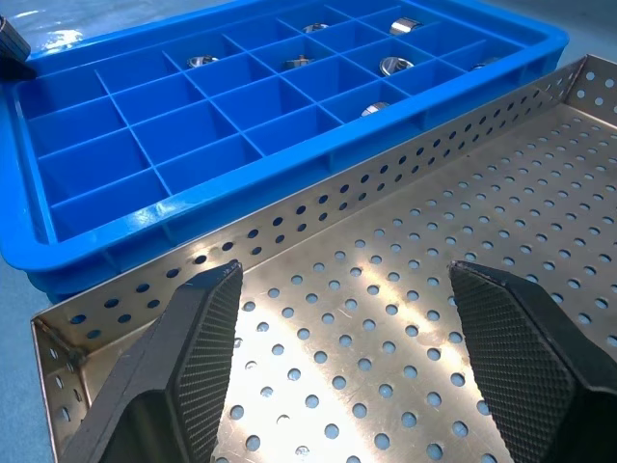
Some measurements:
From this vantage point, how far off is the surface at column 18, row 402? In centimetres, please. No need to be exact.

About 20 cm

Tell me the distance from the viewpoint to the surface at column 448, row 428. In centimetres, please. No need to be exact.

About 18 cm

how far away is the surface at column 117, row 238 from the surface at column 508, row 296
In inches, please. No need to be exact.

About 6 in

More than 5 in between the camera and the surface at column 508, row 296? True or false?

False

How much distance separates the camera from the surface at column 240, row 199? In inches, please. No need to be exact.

About 8 in

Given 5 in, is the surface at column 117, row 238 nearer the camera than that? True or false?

False

